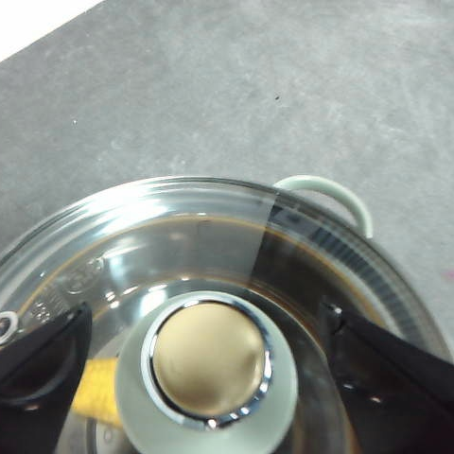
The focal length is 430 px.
Operator: If the jaws kept going straight ahead, would they pass within 5 cm of the lid? Format: JSON
Robot: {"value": true}
Operator: How far laterally do the gripper fingers have to travel to be aligned with the knob, in cm? Format: JSON Count right as positive.
Robot: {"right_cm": 0.1}
Operator: quick one: wrist camera frame, up or down for the fingers to point at the knob
Format: JSON
Robot: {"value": "down"}
Operator: How far is the lid beyond where the jaws currently end, along the gripper axis, in cm? Format: JSON
Robot: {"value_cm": 13.0}
